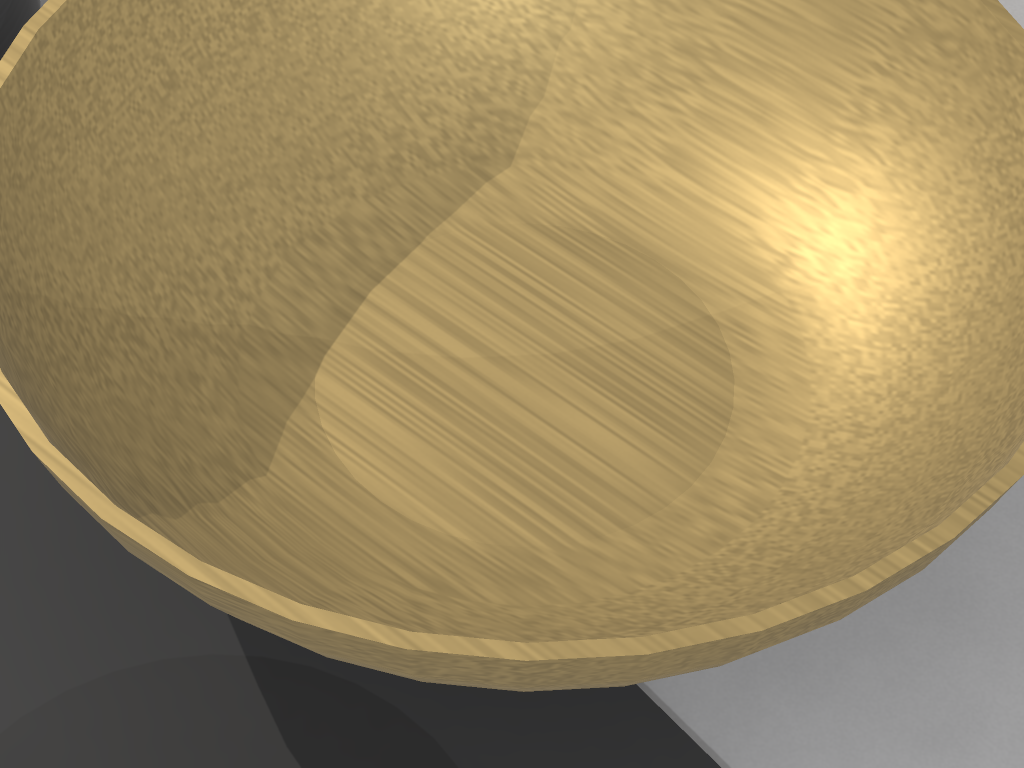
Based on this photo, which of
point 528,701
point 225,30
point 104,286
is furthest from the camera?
point 225,30

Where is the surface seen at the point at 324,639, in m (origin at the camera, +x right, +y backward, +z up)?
(-0.027, -0.305, -0.037)

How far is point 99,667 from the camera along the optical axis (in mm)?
363

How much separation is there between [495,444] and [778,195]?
8.1 centimetres

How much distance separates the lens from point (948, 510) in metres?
0.339

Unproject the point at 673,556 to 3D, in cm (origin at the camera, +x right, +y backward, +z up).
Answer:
(2.9, -37.3, -3.1)

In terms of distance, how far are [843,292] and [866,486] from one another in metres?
0.051

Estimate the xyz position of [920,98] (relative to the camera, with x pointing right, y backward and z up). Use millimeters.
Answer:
(79, -405, 55)

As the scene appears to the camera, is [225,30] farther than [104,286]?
Yes

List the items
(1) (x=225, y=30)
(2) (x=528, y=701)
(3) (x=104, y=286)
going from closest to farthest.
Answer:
(2) (x=528, y=701) < (3) (x=104, y=286) < (1) (x=225, y=30)

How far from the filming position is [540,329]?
0.409 m

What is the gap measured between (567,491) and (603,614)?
0.105 ft

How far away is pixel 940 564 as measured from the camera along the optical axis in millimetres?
383

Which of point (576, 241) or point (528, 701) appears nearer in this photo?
point (528, 701)

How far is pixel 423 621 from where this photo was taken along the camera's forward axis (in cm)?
35.5

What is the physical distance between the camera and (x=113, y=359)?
378 millimetres

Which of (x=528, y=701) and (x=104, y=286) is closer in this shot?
(x=528, y=701)

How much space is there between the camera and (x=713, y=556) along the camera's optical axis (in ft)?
1.221

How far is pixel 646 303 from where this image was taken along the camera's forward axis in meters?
0.414

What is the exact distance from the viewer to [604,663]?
11.83 inches

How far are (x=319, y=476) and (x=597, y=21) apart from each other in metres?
0.118

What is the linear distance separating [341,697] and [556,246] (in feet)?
0.361

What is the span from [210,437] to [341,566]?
37 millimetres
